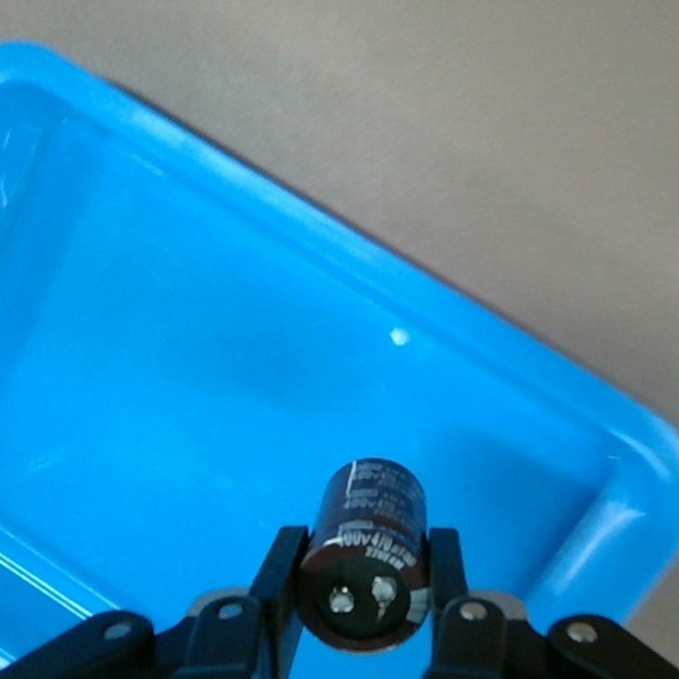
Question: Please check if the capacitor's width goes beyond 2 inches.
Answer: no

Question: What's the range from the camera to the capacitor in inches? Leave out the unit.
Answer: 5.3

